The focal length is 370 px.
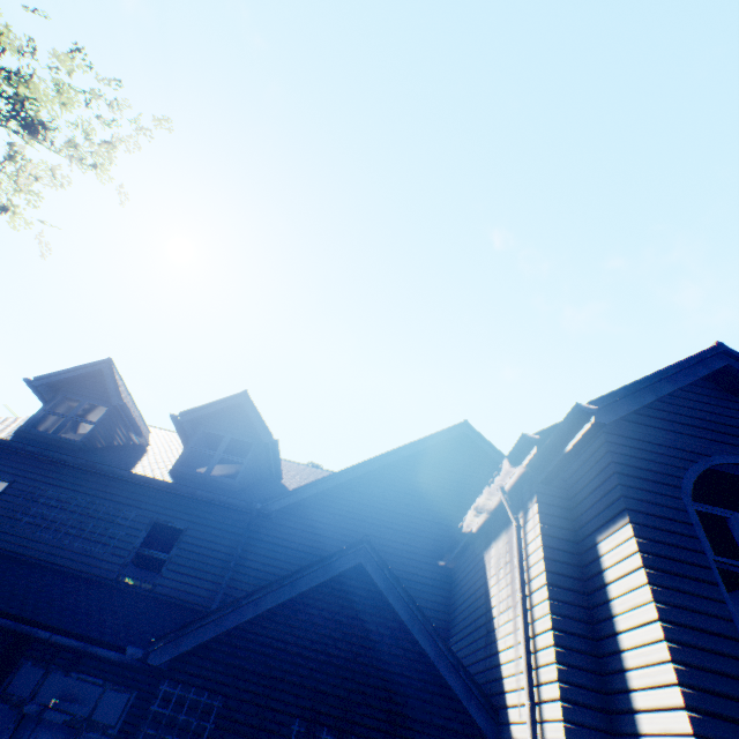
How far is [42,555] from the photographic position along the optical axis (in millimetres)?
8828

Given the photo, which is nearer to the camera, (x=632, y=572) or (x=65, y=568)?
(x=632, y=572)

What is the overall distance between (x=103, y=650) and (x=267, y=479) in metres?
6.32

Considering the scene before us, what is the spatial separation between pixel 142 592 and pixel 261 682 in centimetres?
450

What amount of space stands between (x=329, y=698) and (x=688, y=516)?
573cm

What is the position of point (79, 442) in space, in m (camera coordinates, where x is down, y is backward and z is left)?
(2.22, -11.18, 8.79)

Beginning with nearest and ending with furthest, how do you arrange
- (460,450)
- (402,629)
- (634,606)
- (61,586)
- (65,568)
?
(634,606), (402,629), (61,586), (65,568), (460,450)

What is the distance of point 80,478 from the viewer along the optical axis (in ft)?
33.5

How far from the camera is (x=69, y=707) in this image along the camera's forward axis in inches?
419

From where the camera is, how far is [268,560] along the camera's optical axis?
9281 millimetres

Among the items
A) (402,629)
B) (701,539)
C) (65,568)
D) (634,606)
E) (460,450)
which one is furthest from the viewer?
(460,450)

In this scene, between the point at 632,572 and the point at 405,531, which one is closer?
the point at 632,572

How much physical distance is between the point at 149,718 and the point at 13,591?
4734 mm

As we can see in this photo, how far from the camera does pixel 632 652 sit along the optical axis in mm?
3908

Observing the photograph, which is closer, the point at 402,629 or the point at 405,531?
the point at 402,629

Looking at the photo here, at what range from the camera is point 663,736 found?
11.0ft

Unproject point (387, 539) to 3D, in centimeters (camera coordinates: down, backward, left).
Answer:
(458, -995, -48)

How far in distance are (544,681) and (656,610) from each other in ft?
5.49

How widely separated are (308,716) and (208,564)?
4669 millimetres

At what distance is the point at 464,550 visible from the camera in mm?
8758

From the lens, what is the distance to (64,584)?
8.17 meters

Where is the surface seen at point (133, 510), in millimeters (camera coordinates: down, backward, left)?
(3738, -9766, 6241)

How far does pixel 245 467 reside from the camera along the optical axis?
11.2 meters
